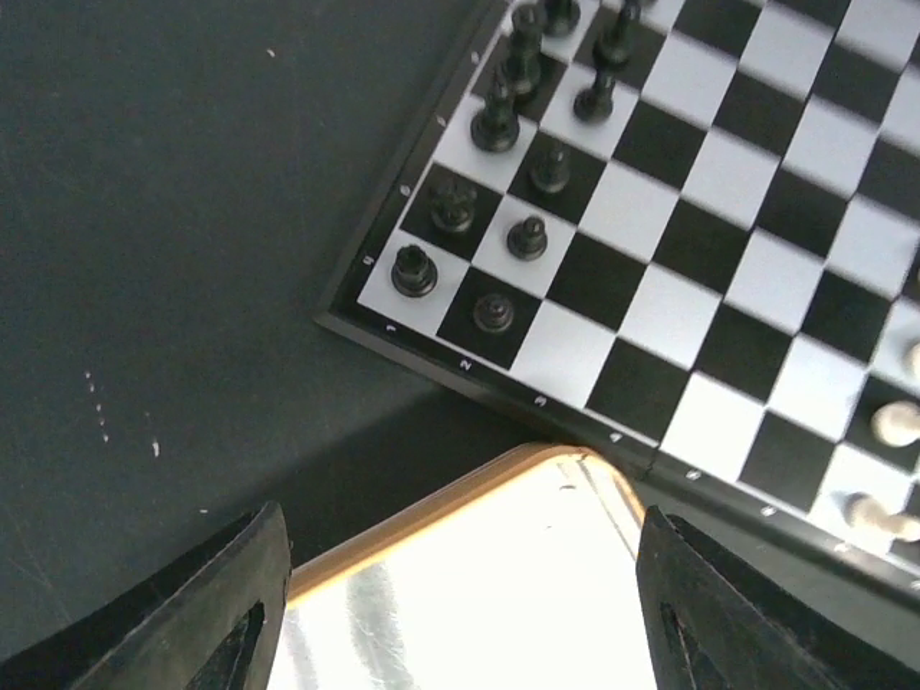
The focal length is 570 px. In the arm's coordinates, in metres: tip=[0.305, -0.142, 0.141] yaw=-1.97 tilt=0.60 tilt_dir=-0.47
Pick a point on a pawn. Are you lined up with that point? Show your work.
Pawn: at (592, 107)
Going straight down, the gripper lands at: (454, 493)
Gap right in the picture ≈ 0.054 m
Gap up in the picture ≈ 0.147 m
Picture right, in the arm's axes = (cos(yaw), sin(yaw)) = (cos(-1.97), sin(-1.97)) = (-0.389, -0.921)
Picture up, in the arm's axes = (-sin(yaw), cos(yaw)) = (0.921, -0.389)
Move = gap right · picture right + gap up · picture up = 0.054 · (-0.389, -0.921) + 0.147 · (0.921, -0.389) = (0.114, -0.107) m
Target = tip + move = (0.305, -0.142) + (0.114, -0.107) = (0.419, -0.249) m
Length of the move = √(0.114² + (-0.107)²) = 0.156 m
Lined up (within 0.02 m)? 0.156 ≥ 0.02, so no
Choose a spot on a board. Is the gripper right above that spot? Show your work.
Board: at (713, 329)
Going straight down, the gripper lands at: (454, 493)
Gap right in the picture ≈ 0.102 m
Gap up in the picture ≈ 0.059 m
Picture right, in the arm's axes = (cos(yaw), sin(yaw)) = (cos(-1.97), sin(-1.97)) = (-0.389, -0.921)
Picture up, in the arm's axes = (-sin(yaw), cos(yaw)) = (0.921, -0.389)
Move = gap right · picture right + gap up · picture up = 0.102 · (-0.389, -0.921) + 0.059 · (0.921, -0.389) = (0.015, -0.117) m
Target = tip + move = (0.305, -0.142) + (0.015, -0.117) = (0.320, -0.259) m
Length of the move = √(0.015² + (-0.117)²) = 0.118 m
Lined up (within 0.02 m)? 0.118 ≥ 0.02, so no
